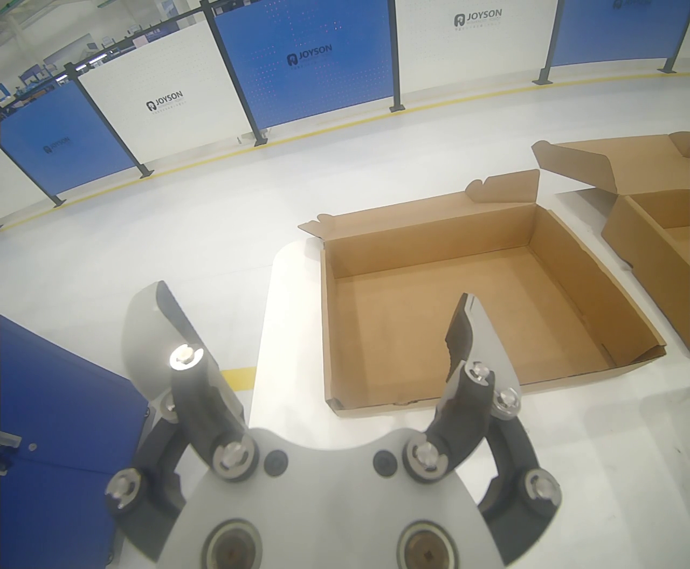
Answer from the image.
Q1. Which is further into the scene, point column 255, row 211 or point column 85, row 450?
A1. point column 255, row 211

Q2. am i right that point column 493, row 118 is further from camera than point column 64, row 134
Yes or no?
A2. no

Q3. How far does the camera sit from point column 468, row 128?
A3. 219 centimetres

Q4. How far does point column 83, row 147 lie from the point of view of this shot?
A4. 275 centimetres

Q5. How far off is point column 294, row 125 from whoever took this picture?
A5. 293 centimetres

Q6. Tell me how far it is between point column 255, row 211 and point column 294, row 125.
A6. 157 centimetres

